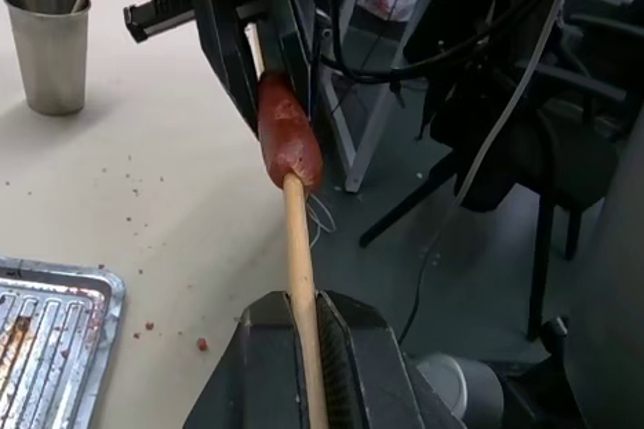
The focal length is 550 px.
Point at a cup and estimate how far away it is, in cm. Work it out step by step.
Pixel: (51, 43)
Edges: (15, 49), (86, 49)
Size in the image = 86 − 15 = 71 px
Actual size ≈ 5.2 cm
Distance = focal length × actual size / size in the image = 550 × 5.2 / 71 = 40.3 cm
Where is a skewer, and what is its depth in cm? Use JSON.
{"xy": [298, 236], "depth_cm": 11.7}
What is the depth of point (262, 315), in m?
0.081
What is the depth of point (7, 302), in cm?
29.3
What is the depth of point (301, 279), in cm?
10.1
